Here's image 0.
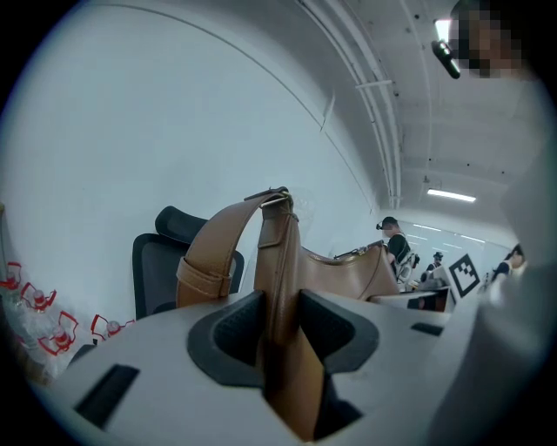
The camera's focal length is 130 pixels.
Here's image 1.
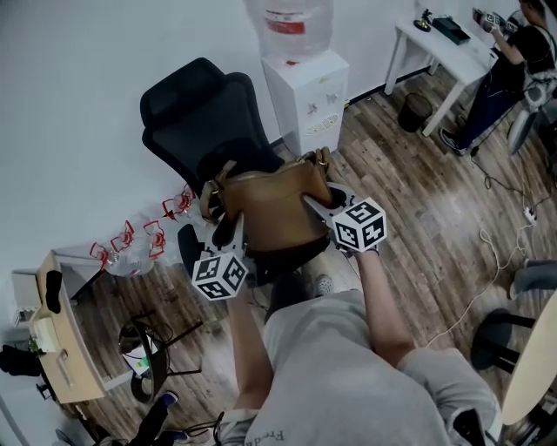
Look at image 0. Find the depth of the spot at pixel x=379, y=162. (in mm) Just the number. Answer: 2277
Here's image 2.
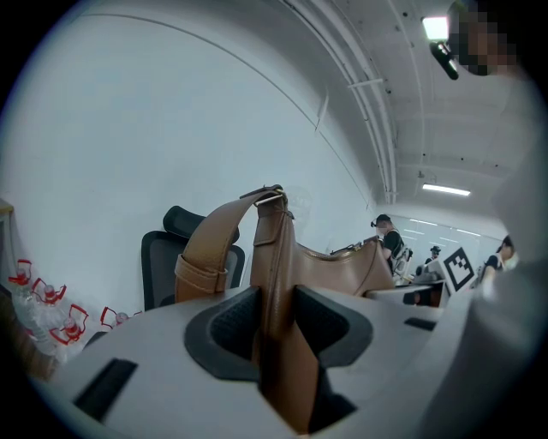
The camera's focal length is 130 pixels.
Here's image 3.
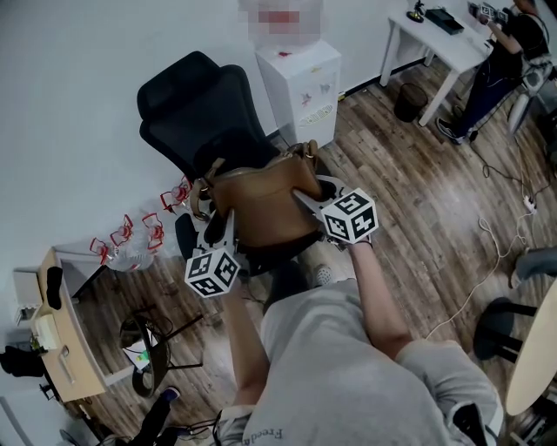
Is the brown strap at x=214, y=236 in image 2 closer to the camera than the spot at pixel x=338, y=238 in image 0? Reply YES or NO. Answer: YES.
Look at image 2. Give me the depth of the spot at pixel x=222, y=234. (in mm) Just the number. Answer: 85
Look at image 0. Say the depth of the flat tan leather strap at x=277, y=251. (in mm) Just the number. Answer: 110
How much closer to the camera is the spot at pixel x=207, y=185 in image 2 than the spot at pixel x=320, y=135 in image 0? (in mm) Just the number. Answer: 475
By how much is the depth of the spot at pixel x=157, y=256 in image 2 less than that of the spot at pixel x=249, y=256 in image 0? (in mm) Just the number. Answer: 413
